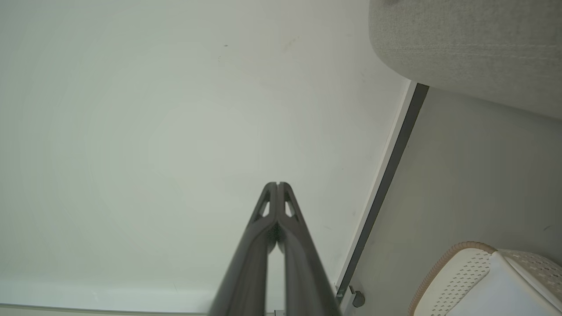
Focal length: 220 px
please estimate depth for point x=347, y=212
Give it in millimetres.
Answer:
845
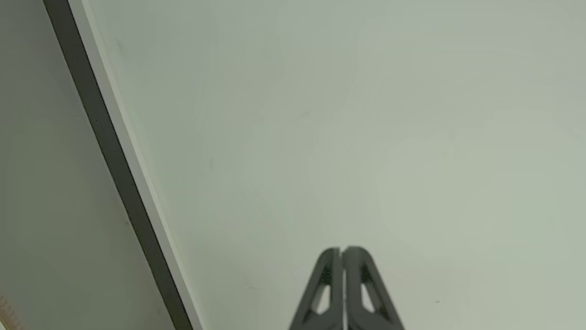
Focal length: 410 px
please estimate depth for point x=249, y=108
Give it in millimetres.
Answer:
700
